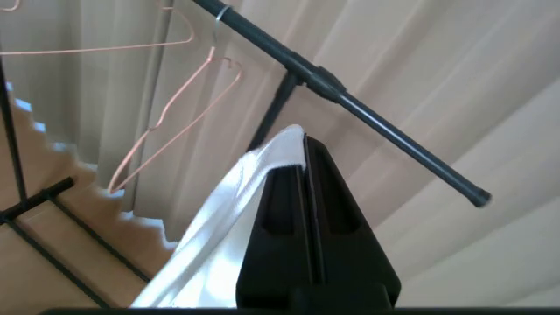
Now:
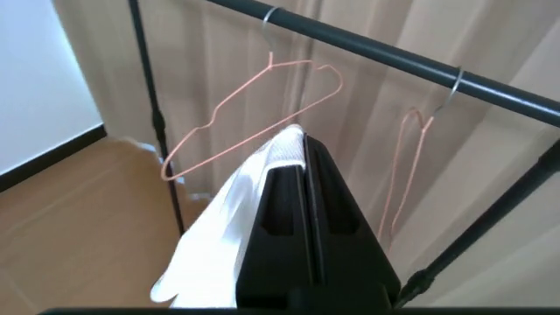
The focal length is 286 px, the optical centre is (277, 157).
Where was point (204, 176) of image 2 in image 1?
[70, 120]
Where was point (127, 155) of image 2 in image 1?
out of view
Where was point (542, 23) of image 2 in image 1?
[345, 15]
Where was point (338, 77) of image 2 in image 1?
[204, 30]
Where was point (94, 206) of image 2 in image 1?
out of view
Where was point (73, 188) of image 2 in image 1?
out of view
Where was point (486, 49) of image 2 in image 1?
[313, 29]
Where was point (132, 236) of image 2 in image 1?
out of view
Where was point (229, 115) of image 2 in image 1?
[101, 53]
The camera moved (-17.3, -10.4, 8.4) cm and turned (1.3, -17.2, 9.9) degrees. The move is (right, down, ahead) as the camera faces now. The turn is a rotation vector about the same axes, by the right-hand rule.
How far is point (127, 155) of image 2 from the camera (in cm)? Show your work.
Same point in image 1: out of view, so can't triangulate
Depth by eye: about 184.4 cm
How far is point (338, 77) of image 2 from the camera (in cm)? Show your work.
Same point in image 1: (204, 30)
Lens distortion: small
Without the rotation = (204, 30) rotated by (-1.3, 17.2, -9.9) degrees = (272, 49)
Parallax in x = 272 - 338 = -66 px
Pixels from centre = 272 - 277 = -5 px
Depth = (focal length * move right - pixels from centre * move ahead) / parallax = (286 * (-17.3) - (-5) * 8.4) / (-66) = (-4947.8 - (-42)) / (-66) = -4905.8 / (-66) = 74.3 cm
